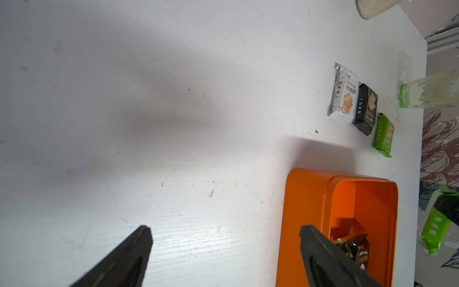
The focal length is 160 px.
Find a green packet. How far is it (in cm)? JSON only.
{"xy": [385, 130], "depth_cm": 33.1}
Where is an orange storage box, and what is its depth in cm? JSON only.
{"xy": [330, 200], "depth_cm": 16.8}
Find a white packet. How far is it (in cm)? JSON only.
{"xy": [346, 82], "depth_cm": 26.0}
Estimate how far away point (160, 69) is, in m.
0.145
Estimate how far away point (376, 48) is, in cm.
34.0
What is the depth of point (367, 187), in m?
0.268
